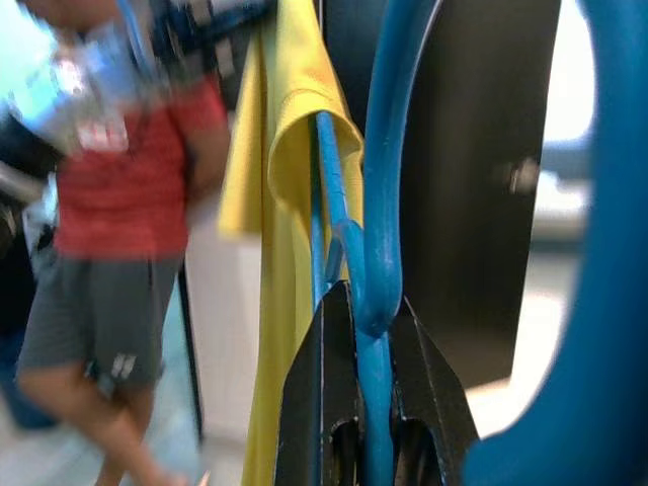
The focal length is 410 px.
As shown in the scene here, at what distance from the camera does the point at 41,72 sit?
31.7 centimetres

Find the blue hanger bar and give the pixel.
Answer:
[390, 152]

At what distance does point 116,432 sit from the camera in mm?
935

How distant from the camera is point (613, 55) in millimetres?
62

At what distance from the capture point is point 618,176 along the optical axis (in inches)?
2.42

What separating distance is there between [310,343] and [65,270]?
3.184 feet

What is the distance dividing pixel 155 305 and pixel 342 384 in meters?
0.931

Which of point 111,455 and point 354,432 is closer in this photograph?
point 354,432

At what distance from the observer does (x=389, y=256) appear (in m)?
0.073

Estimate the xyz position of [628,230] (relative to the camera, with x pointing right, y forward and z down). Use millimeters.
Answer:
(46, 61, -1)

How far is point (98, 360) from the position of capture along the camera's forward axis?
3.007 ft

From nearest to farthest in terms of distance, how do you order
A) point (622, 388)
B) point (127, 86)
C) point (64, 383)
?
point (622, 388) → point (127, 86) → point (64, 383)

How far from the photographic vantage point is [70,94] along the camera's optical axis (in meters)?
0.314

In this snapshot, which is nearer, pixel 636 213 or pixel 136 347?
pixel 636 213

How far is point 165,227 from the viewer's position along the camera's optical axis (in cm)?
90.3

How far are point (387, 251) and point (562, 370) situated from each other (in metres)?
0.033

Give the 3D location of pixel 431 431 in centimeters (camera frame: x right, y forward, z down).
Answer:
(1.7, 6.3, 3.0)

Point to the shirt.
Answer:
(289, 122)

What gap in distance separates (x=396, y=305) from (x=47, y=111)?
1.159 feet
